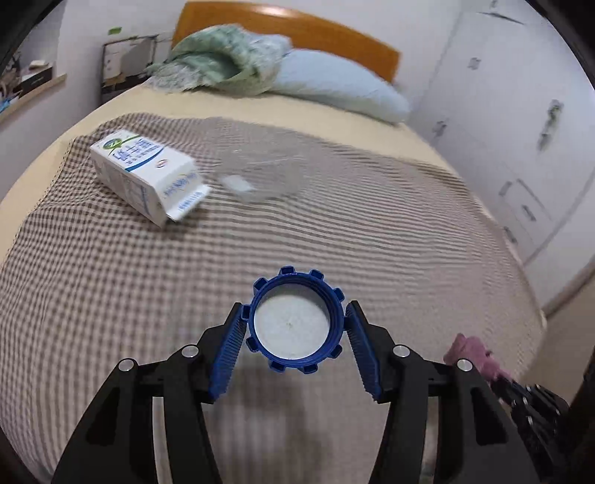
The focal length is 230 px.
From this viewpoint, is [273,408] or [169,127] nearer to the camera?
[273,408]

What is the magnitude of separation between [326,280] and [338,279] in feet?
0.06

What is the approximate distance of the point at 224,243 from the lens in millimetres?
278

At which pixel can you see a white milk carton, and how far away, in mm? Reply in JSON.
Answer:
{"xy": [145, 174], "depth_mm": 218}

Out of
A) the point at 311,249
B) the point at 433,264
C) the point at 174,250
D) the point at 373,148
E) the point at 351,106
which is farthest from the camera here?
the point at 351,106

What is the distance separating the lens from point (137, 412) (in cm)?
4.5

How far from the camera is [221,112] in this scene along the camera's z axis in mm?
604

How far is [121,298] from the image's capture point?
19.0cm

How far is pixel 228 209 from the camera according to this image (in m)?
0.32

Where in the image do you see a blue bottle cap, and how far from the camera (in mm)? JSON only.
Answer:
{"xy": [297, 319], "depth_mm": 109}

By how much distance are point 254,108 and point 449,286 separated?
787 millimetres

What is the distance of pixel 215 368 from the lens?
70 mm

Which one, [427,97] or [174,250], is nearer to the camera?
[174,250]

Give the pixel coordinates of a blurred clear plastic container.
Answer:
[260,174]

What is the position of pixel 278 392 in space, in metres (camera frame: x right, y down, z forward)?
(-0.015, 0.133, 0.183)

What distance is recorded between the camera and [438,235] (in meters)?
0.47

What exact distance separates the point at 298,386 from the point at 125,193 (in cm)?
32.2

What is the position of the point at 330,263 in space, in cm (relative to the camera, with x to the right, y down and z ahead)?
(5.0, 1.9, 31.3)

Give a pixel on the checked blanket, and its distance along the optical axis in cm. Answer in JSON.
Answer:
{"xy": [111, 298], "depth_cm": 18.6}

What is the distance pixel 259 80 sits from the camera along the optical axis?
735mm

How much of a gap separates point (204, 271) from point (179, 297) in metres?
0.04
